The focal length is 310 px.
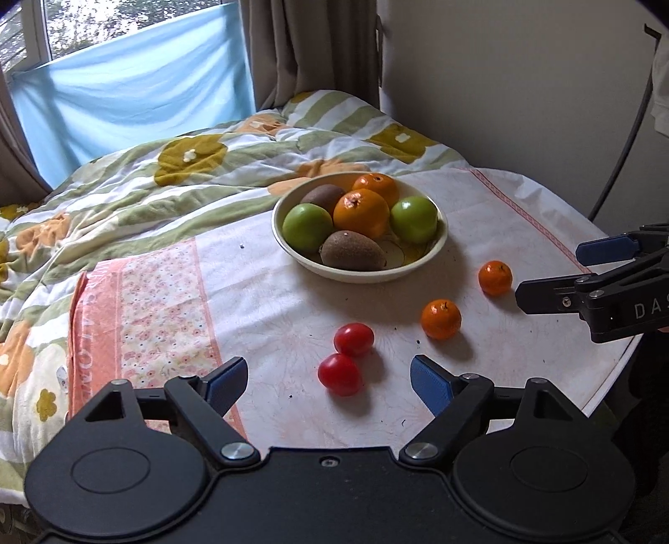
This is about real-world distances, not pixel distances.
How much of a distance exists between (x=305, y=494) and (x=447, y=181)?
1.614 feet

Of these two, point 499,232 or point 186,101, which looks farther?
point 186,101

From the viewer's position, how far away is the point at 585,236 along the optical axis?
32.1 centimetres

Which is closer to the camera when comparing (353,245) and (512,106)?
(353,245)

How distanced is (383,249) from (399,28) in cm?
127.0

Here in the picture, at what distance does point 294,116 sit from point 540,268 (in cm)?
108.8

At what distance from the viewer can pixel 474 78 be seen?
31.96 inches

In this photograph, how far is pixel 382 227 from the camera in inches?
12.65

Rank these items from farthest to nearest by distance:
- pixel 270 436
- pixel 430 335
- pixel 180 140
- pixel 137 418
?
pixel 180 140, pixel 430 335, pixel 270 436, pixel 137 418

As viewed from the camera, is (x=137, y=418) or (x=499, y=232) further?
(x=499, y=232)

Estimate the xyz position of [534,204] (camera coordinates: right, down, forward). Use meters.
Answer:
(0.324, -0.136, 0.402)

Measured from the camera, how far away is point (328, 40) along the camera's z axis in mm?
1002

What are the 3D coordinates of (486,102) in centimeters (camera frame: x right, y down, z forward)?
(53.5, -64.0, 82.5)

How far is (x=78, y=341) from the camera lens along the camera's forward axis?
256 millimetres

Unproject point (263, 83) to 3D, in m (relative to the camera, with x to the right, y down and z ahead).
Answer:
(-0.283, -0.878, 1.098)

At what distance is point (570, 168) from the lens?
65.5cm

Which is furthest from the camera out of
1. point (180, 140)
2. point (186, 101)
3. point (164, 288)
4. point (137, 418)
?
point (186, 101)

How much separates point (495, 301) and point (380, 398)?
0.536ft

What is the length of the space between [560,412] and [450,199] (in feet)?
1.313

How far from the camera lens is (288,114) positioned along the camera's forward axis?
3.679 feet

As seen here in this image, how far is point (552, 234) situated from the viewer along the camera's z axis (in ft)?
1.205

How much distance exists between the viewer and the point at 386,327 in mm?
279

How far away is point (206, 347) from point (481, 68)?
3.712 feet
